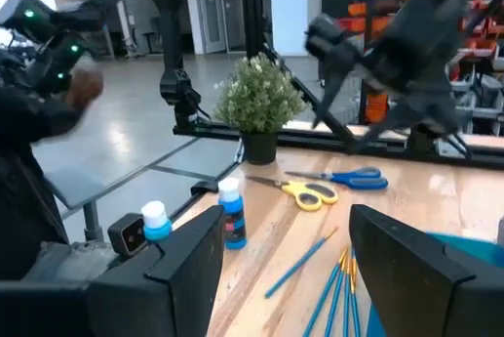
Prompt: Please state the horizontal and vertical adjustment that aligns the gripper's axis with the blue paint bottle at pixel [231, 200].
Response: Left: 44mm and down: 144mm

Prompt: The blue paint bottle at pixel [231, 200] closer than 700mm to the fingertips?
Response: Yes

